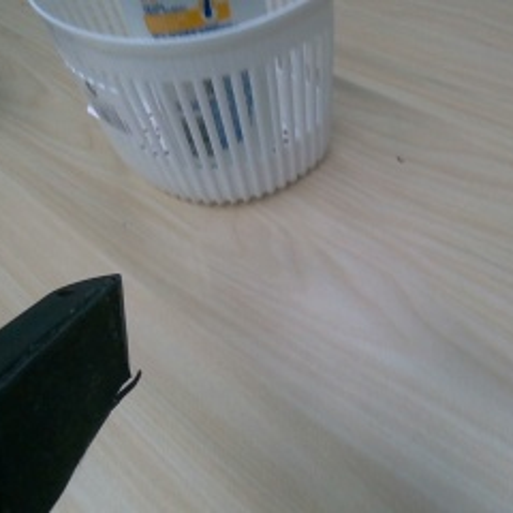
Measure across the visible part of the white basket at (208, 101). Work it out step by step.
Physical span ≈ 12.3 cm
Opposite edges: (88, 101), (330, 101)
Span in pixels = 330 - 88 = 242 px
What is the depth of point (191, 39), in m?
0.18
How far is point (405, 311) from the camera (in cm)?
21.8
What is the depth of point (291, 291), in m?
0.23
